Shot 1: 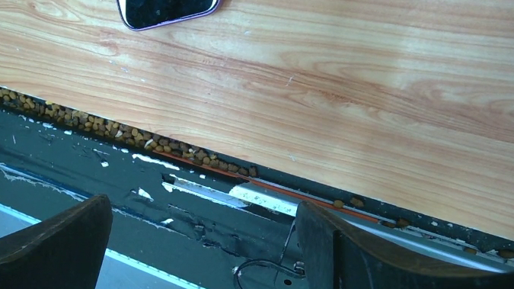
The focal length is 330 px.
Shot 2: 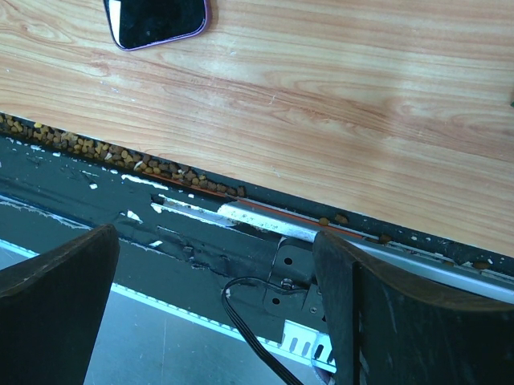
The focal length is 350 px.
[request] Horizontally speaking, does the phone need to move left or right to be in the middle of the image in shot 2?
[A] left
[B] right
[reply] B
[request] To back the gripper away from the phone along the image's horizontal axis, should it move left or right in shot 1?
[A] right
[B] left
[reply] A
